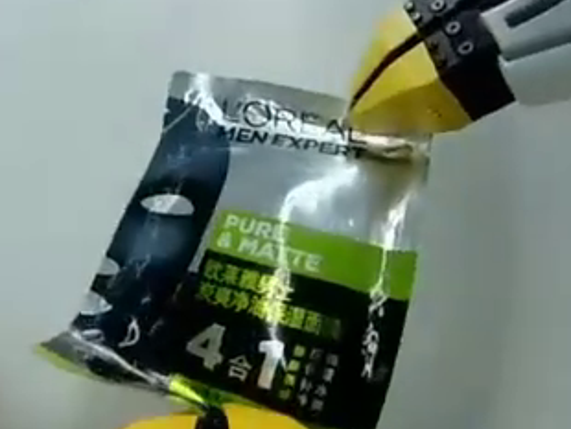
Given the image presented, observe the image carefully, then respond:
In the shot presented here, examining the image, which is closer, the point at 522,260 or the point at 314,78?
the point at 522,260

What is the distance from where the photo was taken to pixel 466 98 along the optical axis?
0.112 m

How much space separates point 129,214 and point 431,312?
0.466ft

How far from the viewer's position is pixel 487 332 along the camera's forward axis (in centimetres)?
16.3

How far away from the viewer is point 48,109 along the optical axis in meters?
0.189

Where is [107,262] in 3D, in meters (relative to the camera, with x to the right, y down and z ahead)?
(-0.075, 0.020, 0.152)

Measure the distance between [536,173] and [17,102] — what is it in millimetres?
322

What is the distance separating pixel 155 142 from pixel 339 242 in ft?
0.339

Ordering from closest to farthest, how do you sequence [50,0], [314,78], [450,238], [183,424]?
[183,424], [450,238], [314,78], [50,0]

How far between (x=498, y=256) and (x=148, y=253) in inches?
6.67

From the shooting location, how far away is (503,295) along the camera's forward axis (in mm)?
171

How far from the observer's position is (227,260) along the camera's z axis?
148 mm

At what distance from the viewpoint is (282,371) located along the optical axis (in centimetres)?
13.4

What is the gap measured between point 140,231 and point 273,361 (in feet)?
0.252

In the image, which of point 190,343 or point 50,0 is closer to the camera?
point 190,343

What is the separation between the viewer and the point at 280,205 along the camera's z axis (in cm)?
15.5

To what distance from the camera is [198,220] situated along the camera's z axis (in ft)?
0.508

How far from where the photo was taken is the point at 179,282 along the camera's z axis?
146 mm

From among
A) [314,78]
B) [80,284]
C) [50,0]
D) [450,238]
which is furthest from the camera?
[50,0]

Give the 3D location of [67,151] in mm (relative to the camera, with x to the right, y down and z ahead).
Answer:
(-112, -34, 178)

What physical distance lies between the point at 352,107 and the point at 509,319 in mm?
127

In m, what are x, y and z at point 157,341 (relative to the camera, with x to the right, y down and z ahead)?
(-0.048, 0.049, 0.138)
